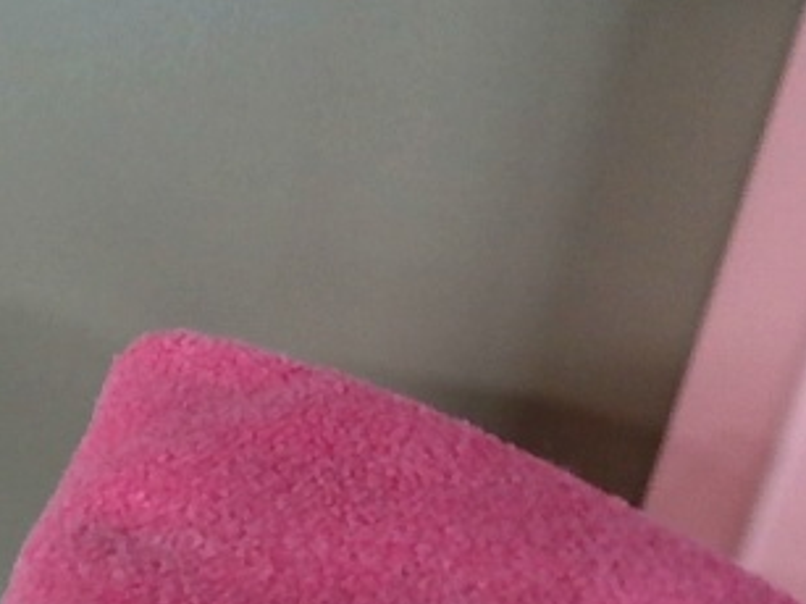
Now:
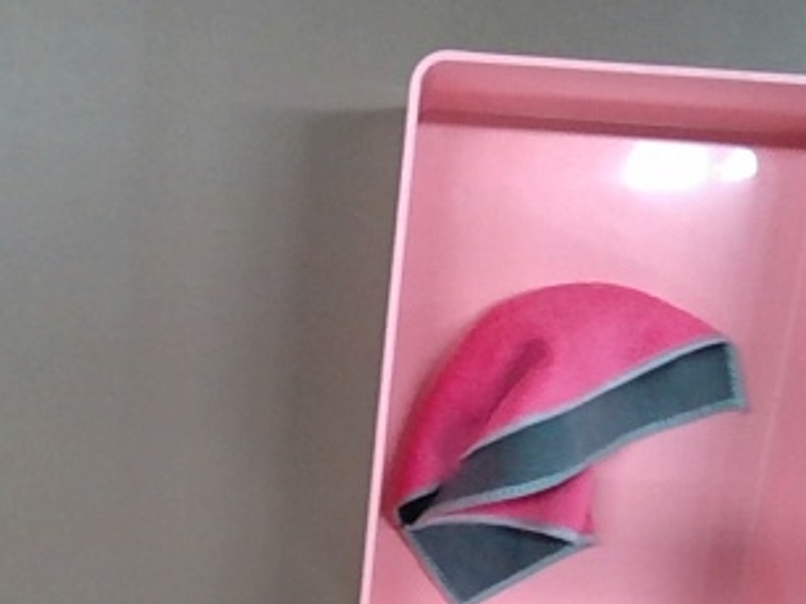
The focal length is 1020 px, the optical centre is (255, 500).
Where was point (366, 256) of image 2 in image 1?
[687, 226]
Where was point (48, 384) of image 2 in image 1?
hidden
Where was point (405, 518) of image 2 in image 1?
out of view
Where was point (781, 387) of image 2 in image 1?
out of view
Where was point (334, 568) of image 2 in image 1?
out of view
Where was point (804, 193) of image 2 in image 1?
out of view
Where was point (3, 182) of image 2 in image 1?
[91, 34]
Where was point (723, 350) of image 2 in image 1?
out of view
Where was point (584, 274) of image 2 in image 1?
out of view
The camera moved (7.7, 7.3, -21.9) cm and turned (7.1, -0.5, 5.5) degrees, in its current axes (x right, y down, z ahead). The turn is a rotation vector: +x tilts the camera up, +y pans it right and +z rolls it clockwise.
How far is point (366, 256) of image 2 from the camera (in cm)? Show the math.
Match in image 1: (687, 226)
Lens distortion: small
Corrected for the turn = (687, 226) rotated by (-7.1, 0.5, -5.5) degrees = (664, 318)
Parallax in x = 664 - 366 = 298 px
Pixels from centre = 664 - 255 = 409 px
Depth = (focal length * move right - pixels from centre * move ahead) / parallax = (1020 * 7.7 - 409 * (-21.9)) / 298 = (7854 - (-8957.1)) / 298 = 16811.1 / 298 = 56.4 cm
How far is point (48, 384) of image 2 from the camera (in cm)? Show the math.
Match in image 1: hidden, so can't triangulate
Estimated depth: about 58.6 cm
